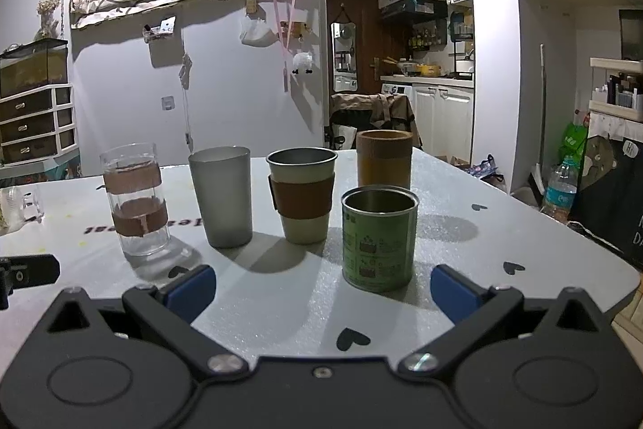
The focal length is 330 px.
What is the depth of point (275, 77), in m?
1.315
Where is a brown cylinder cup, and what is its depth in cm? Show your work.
Location: (384, 160)
Edge pixels: (357, 157), (411, 159)
Span in pixels = √((411 − 357)² + (159 − 157)²) = 54 px
Real span ≈ 6.7 cm
Depth = focal length × real span / span in pixels = 330 × 6.7 / 54 = 40.9 cm
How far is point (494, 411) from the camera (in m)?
0.040
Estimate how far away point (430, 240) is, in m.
0.390
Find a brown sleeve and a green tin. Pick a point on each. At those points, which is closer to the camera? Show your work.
Brown sleeve: pixel (303, 194), depth ≈ 37.1 cm
Green tin: pixel (378, 237), depth ≈ 28.5 cm
Compare the depths: 28.5 < 37.1
Closer to the camera: green tin
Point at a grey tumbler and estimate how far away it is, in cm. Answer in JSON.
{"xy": [221, 196], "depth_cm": 36.8}
